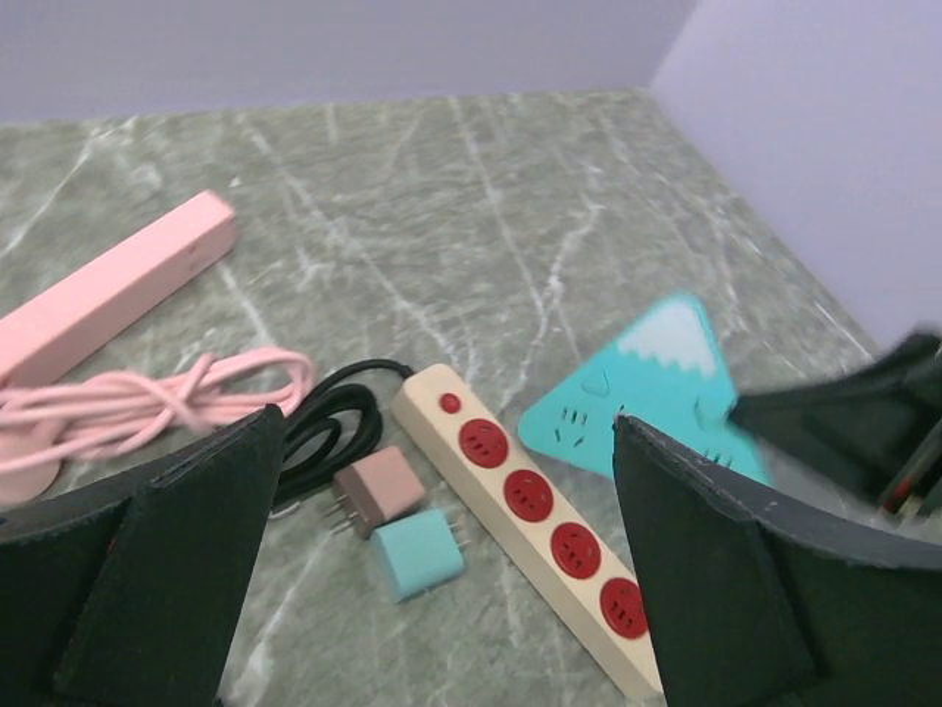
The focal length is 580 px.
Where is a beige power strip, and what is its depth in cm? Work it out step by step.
Location: (586, 585)
Opposite edges: (509, 557), (570, 506)
Apparent size = sqrt((570 - 509)^2 + (557 - 506)^2) = 80 px
Actual size: about 5.2 cm
Depth = focal length * actual size / apparent size = 580 * 5.2 / 80 = 37.7 cm
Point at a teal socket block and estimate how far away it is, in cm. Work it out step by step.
Location: (420, 556)
Opposite edges: (382, 567), (454, 537)
Apparent size = sqrt((454 - 382)^2 + (567 - 537)^2) = 78 px
Actual size: about 4.6 cm
Depth = focal length * actual size / apparent size = 580 * 4.6 / 78 = 34.2 cm
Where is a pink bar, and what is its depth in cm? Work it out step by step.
Location: (64, 324)
Opposite edges: (93, 261), (132, 322)
Apparent size = sqrt((132 - 93)^2 + (322 - 261)^2) = 72 px
Actual size: about 4.4 cm
Depth = focal length * actual size / apparent size = 580 * 4.4 / 72 = 35.4 cm
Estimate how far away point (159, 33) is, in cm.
44.9
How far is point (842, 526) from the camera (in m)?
0.079
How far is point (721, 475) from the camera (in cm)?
10.1
